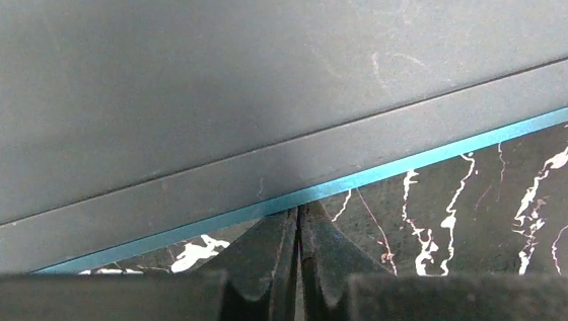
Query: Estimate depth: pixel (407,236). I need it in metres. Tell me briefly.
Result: 0.196 m, roughly.
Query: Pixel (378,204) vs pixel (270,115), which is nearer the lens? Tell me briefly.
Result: It looks like pixel (270,115) is nearer.
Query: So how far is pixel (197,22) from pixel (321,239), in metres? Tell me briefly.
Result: About 0.052 m, straight-line.
